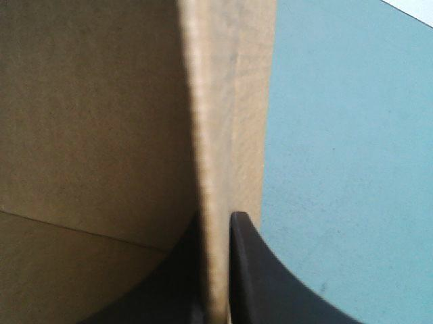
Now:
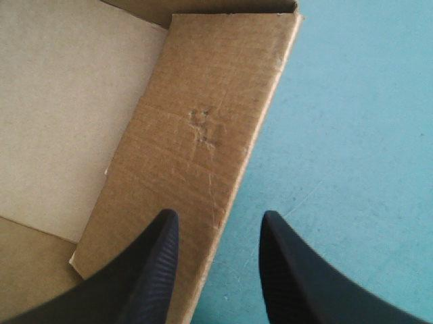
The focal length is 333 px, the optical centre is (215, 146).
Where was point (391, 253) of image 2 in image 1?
[325, 240]
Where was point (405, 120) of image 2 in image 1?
[327, 143]
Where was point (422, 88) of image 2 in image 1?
[337, 121]
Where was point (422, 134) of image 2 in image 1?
[340, 153]
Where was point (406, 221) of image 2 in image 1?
[335, 216]
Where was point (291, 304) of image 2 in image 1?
on the gripper
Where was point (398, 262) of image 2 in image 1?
[331, 247]
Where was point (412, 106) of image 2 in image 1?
[331, 133]
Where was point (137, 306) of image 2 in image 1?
on the gripper
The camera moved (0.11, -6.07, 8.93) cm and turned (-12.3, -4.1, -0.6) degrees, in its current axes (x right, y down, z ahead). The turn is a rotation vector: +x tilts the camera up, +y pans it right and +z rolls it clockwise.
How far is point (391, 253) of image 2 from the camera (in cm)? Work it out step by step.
Same point in image 1: (325, 240)
Lens distortion: small
Without the rotation = (325, 240) rotated by (12.3, 4.1, 0.6) degrees = (347, 169)
Parallax in y = 169 - 253 = -84 px
Pixels from centre = 169 - 146 = 23 px
Depth = (focal length * move down - pixels from centre * move ahead) / parallax = (333 * (-6.07) - 23 * 8.93) / (-84) = (-2021.31 - 205.39) / (-84) = -2226.7 / (-84) = 26.5 cm
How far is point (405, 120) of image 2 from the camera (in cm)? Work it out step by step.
Same point in image 1: (327, 143)
Lens distortion: small
Without the rotation = (327, 143) rotated by (12.3, 4.1, 0.6) degrees = (358, 70)
Parallax in y = 70 - 120 = -50 px
Pixels from centre = 70 - 146 = -76 px
Depth = (focal length * move down - pixels from centre * move ahead) / parallax = (333 * (-6.07) - (-76) * 8.93) / (-50) = (-2021.31 - (-678.68)) / (-50) = -1342.63 / (-50) = 26.9 cm
